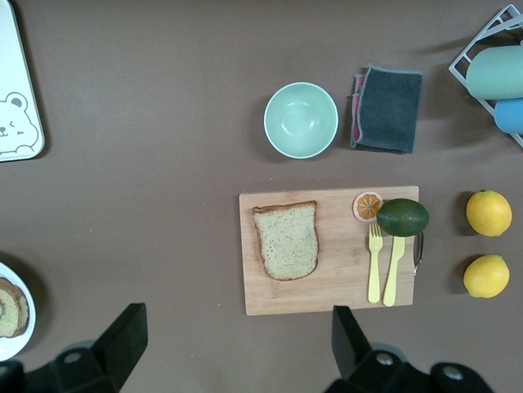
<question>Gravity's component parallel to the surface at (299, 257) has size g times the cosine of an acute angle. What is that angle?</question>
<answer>~89°</answer>
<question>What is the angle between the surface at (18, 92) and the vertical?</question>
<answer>~89°</answer>
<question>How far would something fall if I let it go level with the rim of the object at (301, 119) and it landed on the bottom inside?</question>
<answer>~4.3 cm</answer>
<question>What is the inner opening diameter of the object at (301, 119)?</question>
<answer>~10.9 cm</answer>
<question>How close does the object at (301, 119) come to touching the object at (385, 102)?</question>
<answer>~3.5 cm</answer>
